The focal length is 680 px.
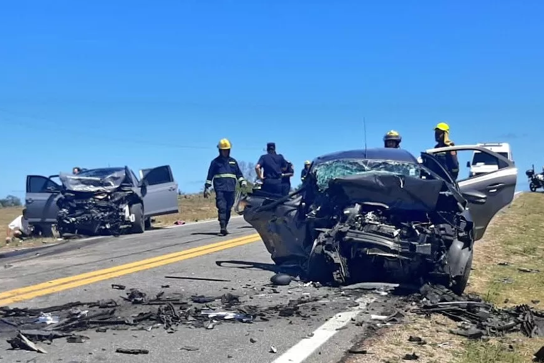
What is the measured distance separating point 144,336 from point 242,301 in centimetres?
163

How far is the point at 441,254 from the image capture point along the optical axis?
7.17 m

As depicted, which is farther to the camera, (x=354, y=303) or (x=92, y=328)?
(x=354, y=303)

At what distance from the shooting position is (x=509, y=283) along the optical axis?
8.38 meters

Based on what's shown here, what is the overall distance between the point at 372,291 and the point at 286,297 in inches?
38.2

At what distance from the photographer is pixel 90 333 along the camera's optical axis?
216 inches

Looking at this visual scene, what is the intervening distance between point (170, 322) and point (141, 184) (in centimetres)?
1094

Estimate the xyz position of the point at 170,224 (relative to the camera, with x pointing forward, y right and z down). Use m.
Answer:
(20.98, -3.14, 1.32)

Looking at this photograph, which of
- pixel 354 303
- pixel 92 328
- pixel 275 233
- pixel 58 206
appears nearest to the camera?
pixel 92 328

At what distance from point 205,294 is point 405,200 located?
243 cm

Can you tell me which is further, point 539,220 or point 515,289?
point 539,220

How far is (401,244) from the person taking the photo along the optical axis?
7.18 m

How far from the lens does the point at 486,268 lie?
9.56 meters

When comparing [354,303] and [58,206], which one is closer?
[354,303]

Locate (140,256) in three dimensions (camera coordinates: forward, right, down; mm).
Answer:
(10748, -2073, 1181)

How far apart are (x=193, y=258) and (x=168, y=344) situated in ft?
16.9

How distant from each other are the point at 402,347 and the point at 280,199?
3.85 m

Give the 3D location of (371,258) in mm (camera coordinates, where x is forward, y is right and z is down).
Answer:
(7317, 1067, 830)

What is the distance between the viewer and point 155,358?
4.76m

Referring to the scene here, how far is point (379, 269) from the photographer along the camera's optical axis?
25.1 ft

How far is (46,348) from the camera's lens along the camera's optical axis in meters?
5.01

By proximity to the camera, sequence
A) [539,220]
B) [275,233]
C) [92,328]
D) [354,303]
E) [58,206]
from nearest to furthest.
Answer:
[92,328] → [354,303] → [275,233] → [58,206] → [539,220]

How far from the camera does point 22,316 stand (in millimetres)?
6181
